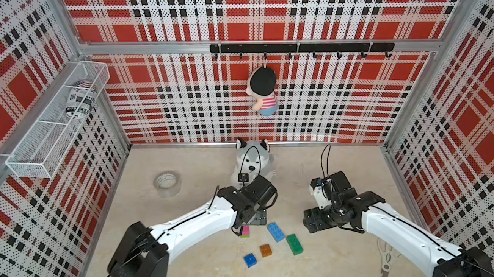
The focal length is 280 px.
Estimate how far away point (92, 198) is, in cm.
102.4
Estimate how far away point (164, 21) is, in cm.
86.4
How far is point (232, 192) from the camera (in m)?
0.634
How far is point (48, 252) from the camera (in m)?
0.793
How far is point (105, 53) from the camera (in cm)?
94.6
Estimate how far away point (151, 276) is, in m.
0.447
